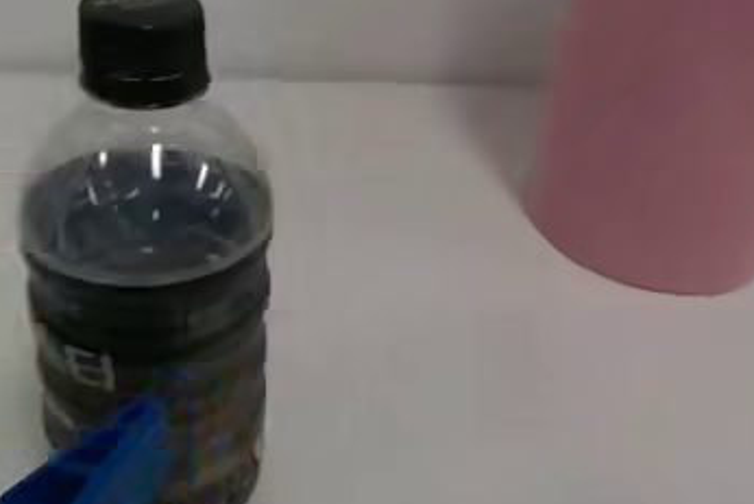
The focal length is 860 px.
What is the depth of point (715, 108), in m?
0.404
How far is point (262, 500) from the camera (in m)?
0.304
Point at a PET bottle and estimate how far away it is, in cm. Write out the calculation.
Location: (149, 271)
Edges: (27, 269), (269, 269)
Size in pixels = 269 - 27 = 242 px
Real size ≈ 6.4 cm
Depth = focal length × real size / size in pixels = 860 × 6.4 / 242 = 22.7 cm
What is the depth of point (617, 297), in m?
0.454
